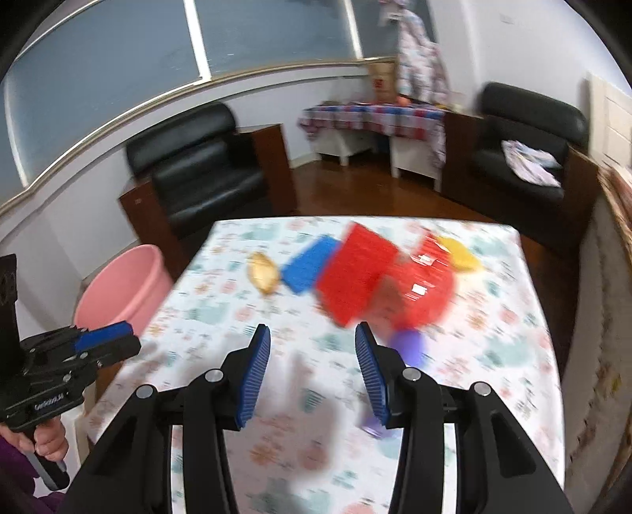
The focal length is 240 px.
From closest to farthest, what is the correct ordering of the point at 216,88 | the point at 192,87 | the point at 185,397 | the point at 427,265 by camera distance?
the point at 185,397 < the point at 427,265 < the point at 192,87 < the point at 216,88

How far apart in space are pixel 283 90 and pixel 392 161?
1094 mm

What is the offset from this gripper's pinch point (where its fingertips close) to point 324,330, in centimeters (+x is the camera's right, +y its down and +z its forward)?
(0.9, 2.8, 12.0)

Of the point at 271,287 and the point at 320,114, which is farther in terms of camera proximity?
the point at 320,114

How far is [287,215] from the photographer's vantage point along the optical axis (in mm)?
1452

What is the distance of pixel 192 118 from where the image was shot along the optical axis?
126.3cm

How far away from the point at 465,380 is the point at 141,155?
1773 mm

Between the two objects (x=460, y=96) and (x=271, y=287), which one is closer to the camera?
(x=271, y=287)

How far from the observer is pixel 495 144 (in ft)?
3.310

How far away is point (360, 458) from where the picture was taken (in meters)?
0.146

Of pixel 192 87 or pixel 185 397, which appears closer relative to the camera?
pixel 185 397

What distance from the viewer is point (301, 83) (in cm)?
167.7

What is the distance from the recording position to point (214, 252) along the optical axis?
1.267 feet

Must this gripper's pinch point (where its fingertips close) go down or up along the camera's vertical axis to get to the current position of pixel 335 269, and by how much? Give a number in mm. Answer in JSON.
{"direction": "up", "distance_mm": 35}

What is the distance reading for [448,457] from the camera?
0.416ft

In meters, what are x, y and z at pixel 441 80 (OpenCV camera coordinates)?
(0.927, -1.365, 1.189)

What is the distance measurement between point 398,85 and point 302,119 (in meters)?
0.928

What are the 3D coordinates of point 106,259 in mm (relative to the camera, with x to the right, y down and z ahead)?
(-1654, -72, 1412)

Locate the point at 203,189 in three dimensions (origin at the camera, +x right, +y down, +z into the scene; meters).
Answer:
(-0.592, -0.423, 1.155)

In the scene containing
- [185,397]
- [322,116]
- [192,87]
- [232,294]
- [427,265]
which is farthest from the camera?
[322,116]

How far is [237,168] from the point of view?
1.292 metres

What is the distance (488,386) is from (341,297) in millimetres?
183

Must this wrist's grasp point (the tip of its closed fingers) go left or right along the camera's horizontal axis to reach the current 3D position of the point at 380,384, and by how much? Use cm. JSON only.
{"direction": "right", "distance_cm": 2.2}

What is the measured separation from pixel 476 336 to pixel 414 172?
1748 millimetres

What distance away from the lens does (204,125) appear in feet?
4.268

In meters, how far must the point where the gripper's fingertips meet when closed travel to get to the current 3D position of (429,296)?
0.114

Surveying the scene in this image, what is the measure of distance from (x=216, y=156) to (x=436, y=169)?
1.401 metres
